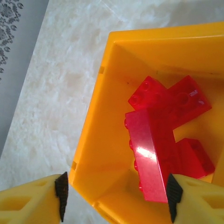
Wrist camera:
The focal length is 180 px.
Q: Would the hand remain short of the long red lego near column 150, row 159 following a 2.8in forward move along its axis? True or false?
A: False.
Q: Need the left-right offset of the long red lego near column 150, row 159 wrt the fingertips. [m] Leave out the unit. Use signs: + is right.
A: 0.024
